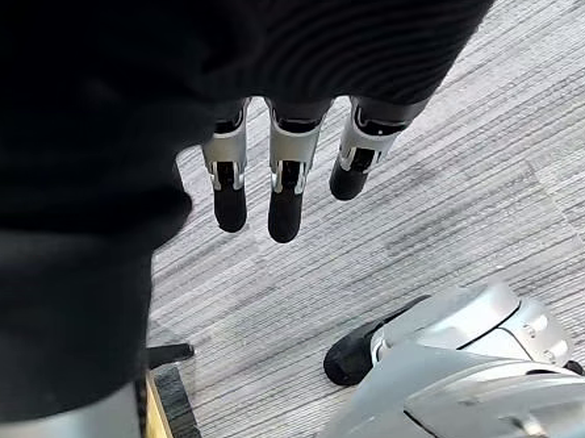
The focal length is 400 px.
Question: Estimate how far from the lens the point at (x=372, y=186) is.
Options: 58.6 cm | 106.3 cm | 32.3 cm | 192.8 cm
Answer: 58.6 cm

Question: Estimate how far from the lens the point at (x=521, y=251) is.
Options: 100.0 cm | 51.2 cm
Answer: 51.2 cm

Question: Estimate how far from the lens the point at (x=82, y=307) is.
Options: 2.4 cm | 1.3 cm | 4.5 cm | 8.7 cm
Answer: 4.5 cm

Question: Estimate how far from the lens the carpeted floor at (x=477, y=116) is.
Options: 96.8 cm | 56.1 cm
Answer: 56.1 cm

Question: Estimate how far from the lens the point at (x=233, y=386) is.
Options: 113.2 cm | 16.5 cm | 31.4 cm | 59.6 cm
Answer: 59.6 cm

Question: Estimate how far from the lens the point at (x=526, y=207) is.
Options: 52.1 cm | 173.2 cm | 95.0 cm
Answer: 52.1 cm

